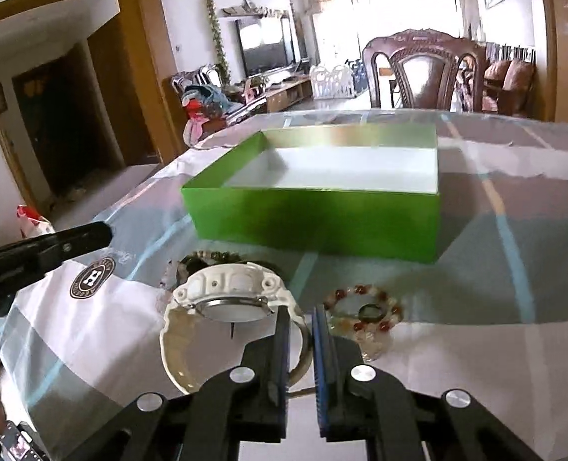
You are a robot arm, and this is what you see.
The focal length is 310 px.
Prompt: Guess how far pixel [92, 225] is from the lens. Reply in plain English.
Response: Close to 18.5cm.

Prompt: Guess how far pixel [218, 346] is from the lens. Reply in plain English.
Response: Close to 23.6cm.

Prompt: Guess how far pixel [415, 301] is from the lens. Reply in plain English.
Response: Close to 23.1cm.

Prompt: Guess how far pixel [291, 83] is from the lens. Reply in plain English.
Response: Close to 441.7cm.

Prompt: Guess how far pixel [401, 210] is from the lens. Reply in plain English.
Response: Close to 24.2cm.

